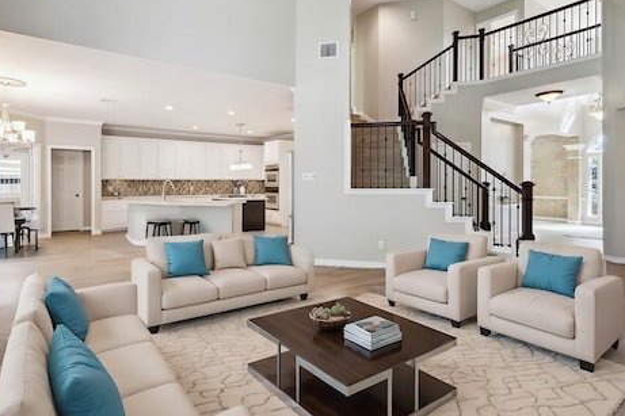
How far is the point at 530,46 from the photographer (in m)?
7.94

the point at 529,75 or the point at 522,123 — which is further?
the point at 522,123

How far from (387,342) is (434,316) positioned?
183cm

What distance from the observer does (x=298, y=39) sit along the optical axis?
5.97 metres

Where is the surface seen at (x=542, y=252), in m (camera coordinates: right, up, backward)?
(1.93, -0.37, -3.56)

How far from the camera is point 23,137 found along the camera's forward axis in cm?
592

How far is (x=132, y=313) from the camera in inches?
106

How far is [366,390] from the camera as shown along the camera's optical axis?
243 cm

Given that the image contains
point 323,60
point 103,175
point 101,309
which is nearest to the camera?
point 101,309

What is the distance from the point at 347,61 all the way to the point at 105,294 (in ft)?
15.6

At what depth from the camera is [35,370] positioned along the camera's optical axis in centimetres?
119

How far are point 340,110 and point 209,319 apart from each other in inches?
144

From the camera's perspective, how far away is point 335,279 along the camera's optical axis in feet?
17.2

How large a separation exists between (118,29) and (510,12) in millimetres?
8875

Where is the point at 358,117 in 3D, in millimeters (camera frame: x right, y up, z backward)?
(829, 1716, -7285)

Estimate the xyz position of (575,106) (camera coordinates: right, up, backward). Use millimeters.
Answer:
(6968, 2770, -11087)

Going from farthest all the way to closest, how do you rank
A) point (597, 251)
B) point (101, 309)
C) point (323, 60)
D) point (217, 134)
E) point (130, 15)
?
point (217, 134), point (323, 60), point (130, 15), point (597, 251), point (101, 309)

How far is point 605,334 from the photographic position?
3.02 m

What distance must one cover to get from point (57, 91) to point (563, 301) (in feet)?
23.7

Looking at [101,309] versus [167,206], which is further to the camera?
[167,206]

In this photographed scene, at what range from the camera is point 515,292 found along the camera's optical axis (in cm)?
347

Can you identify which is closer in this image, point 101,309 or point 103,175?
point 101,309

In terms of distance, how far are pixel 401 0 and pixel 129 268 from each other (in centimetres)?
849
